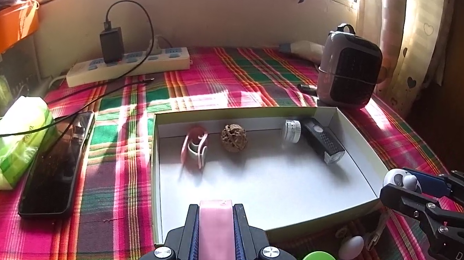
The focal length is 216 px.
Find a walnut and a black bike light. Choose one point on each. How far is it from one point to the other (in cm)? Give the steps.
Walnut: at (233, 137), depth ≈ 21.7 cm
Black bike light: at (324, 142), depth ≈ 22.4 cm
Gap across the image ≈ 10.6 cm
Depth gap = 22.4 - 21.7 = 0.7 cm
Distance = √(gap across the image² + depth gap²) = √(10.6² + 0.7²) = 10.6 cm
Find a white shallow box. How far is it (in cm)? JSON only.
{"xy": [360, 160], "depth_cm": 22.2}
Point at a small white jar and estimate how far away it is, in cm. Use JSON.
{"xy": [291, 131], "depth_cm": 23.3}
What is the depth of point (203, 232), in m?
0.10
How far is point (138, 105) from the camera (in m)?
0.29
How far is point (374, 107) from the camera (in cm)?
35.8
